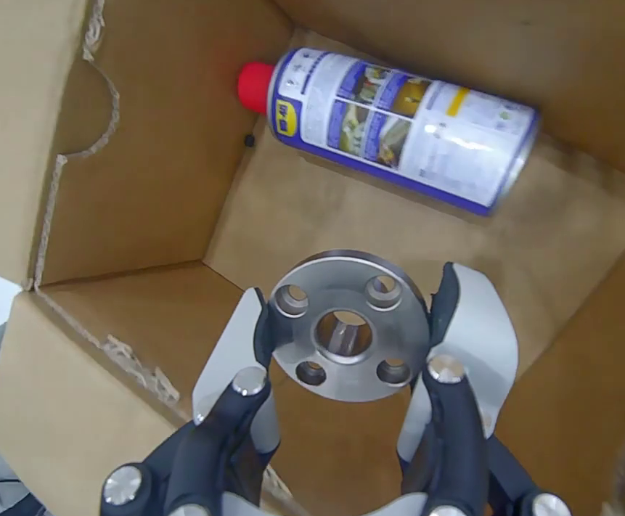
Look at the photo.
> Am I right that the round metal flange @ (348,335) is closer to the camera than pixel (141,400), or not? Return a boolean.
true
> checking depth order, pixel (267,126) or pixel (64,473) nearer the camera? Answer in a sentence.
Out of pixel (267,126) and pixel (64,473), closest to the camera is pixel (64,473).
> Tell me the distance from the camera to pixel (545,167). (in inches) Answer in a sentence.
The camera's distance to pixel (545,167) comes out to 8.9 in.
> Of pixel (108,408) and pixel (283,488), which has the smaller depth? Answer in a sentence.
Of the two, pixel (108,408) and pixel (283,488), the one nearest the camera is pixel (283,488).
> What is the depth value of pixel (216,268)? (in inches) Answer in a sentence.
Pixel (216,268) is at a depth of 13.4 in.
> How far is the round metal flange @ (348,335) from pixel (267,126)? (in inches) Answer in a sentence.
Measured point to point, the round metal flange @ (348,335) and pixel (267,126) are 9.2 in apart.
